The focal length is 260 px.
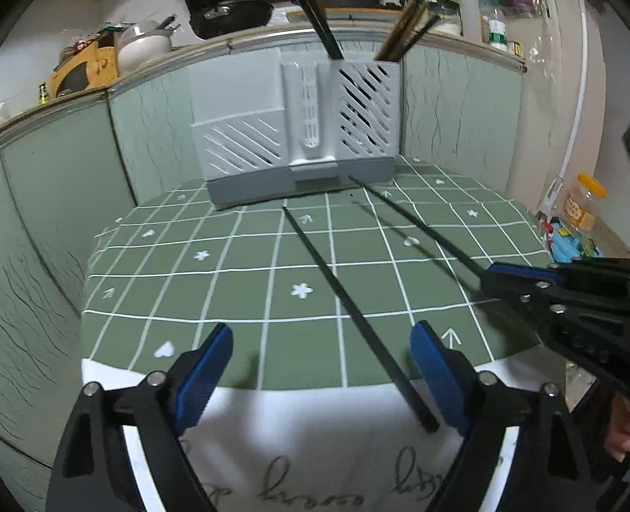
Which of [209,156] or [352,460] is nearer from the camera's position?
[352,460]

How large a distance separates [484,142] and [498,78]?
8.88 inches

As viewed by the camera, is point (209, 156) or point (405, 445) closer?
point (405, 445)

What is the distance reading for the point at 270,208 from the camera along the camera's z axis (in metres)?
0.284

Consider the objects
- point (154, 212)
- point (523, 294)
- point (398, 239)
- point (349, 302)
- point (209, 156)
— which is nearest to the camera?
point (523, 294)

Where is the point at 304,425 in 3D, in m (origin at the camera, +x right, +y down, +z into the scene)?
(-0.006, 0.086, 0.109)

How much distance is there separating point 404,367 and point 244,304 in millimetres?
115

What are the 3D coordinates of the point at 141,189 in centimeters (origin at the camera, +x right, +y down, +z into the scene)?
(-59.9, -23.3, 71.5)

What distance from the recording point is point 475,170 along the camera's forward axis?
0.669 m

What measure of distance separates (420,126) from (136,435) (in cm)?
79.3

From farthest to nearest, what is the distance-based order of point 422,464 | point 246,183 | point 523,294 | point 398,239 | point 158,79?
1. point 158,79
2. point 246,183
3. point 398,239
4. point 523,294
5. point 422,464

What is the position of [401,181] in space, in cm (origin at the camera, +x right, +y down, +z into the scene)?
(12.1, -10.4, 33.2)

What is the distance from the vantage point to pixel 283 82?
8.76 inches

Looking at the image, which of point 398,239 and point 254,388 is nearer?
point 254,388

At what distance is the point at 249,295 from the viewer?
7.16 inches

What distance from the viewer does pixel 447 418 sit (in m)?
0.064

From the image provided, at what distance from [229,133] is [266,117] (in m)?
0.043

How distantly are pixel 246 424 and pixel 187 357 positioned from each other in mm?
59

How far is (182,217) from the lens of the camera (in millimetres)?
289

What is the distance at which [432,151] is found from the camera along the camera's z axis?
2.109 ft

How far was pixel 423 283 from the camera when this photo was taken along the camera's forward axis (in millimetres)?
179

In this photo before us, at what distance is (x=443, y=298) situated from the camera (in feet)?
0.546

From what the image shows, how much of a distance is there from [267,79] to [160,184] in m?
0.674
